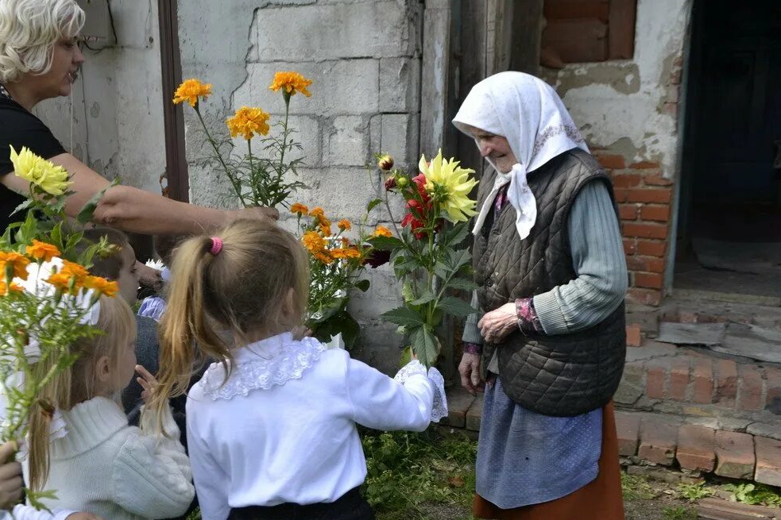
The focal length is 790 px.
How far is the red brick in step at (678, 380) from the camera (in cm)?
344.9
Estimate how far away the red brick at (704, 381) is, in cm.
341.6
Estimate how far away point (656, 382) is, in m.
3.480
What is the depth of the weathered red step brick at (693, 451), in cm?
317.0
